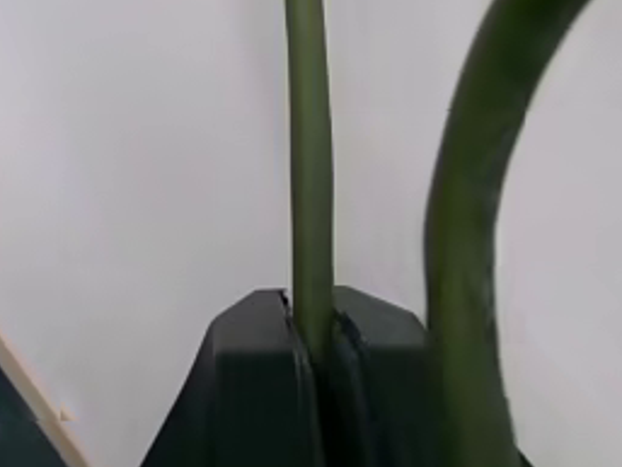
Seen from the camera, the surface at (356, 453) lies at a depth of 7.0 centimeters.
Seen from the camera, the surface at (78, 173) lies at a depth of 13.3 centimeters.
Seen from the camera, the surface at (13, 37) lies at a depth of 13.3 centimeters.
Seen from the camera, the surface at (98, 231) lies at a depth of 13.2 centimeters.
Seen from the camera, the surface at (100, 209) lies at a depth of 13.3 centimeters.
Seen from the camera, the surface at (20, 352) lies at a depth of 12.7 centimeters.
